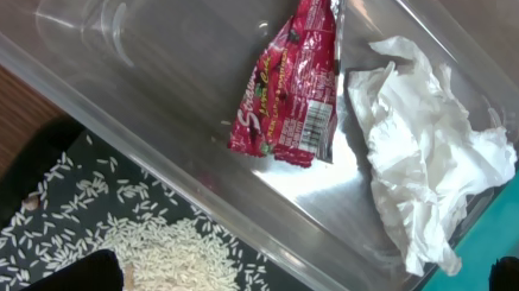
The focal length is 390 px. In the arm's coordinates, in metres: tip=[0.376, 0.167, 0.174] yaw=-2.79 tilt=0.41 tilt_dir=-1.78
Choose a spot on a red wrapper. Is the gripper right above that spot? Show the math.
Red wrapper: pixel (291, 87)
Going straight down, the gripper lands at: (247, 156)
Offset right in the picture ≈ 0.026 m
Offset up in the picture ≈ 0.047 m
Picture right, in the arm's axes = (cos(yaw), sin(yaw)) = (cos(-2.79), sin(-2.79)) = (-0.939, -0.344)
Picture up, in the arm's axes = (-sin(yaw), cos(yaw)) = (0.344, -0.939)
Move = offset right * picture right + offset up * picture up = 0.026 * (-0.939, -0.344) + 0.047 * (0.344, -0.939) = (-0.008, -0.053) m
New position = tip + move = (0.376, 0.167) + (-0.008, -0.053) = (0.368, 0.114) m
Distance to move = sqrt((-0.008)^2 + (-0.053)^2) = 0.054 m
Lined up (within 0.02 m)? 0.054 >= 0.02, so no
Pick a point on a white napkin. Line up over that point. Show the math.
White napkin: pixel (431, 163)
Going straight down, the gripper lands at: (247, 156)
Offset right in the picture ≈ 0.120 m
Offset up in the picture ≈ -0.002 m
Picture right, in the arm's axes = (cos(yaw), sin(yaw)) = (cos(-2.79), sin(-2.79)) = (-0.939, -0.344)
Picture up, in the arm's axes = (-sin(yaw), cos(yaw)) = (0.344, -0.939)
Move = offset right * picture right + offset up * picture up = 0.120 * (-0.939, -0.344) + (-0.002) * (0.344, -0.939) = (-0.113, -0.039) m
New position = tip + move = (0.376, 0.167) + (-0.113, -0.039) = (0.263, 0.128) m
Distance to move = sqrt((-0.113)^2 + (-0.039)^2) = 0.120 m
Lined up to begin with (within 0.02 m)? 0.120 >= 0.02, so no
